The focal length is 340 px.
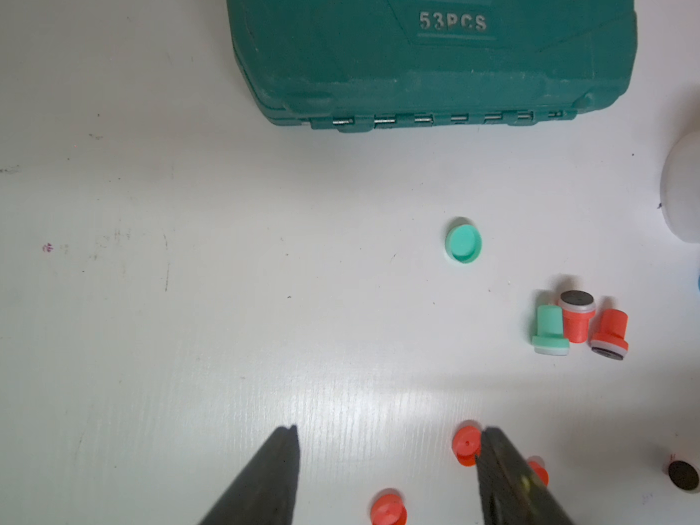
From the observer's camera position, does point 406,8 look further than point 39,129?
No

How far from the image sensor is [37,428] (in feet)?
0.684

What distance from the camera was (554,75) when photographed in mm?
183

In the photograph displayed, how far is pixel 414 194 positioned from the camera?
0.761 ft

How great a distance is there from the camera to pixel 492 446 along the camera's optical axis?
8.2cm

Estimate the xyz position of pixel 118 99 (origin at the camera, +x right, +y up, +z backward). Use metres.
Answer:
(-0.126, 0.085, -0.200)

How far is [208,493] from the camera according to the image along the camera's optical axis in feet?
0.745

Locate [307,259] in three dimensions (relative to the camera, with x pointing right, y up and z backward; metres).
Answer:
(-0.026, 0.002, -0.224)

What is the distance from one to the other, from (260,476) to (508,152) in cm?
24.8

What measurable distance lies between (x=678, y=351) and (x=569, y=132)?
23.4 cm

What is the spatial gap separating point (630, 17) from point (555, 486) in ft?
1.118

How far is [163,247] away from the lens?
8.27 inches

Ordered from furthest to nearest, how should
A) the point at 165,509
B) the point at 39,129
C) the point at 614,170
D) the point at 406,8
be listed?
the point at 614,170
the point at 165,509
the point at 39,129
the point at 406,8

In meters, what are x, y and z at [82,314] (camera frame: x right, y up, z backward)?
(-0.147, -0.027, -0.207)

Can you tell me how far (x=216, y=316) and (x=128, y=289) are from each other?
49mm

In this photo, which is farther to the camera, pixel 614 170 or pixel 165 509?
pixel 614 170

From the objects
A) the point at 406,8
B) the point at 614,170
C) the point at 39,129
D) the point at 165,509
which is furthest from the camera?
the point at 614,170

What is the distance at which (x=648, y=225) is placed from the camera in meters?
0.270

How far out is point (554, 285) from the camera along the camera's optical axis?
25.8 centimetres

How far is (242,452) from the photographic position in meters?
0.228

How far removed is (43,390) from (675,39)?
0.521 metres

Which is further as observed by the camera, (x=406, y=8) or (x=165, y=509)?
(x=165, y=509)

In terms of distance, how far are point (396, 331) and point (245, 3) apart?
19.5cm
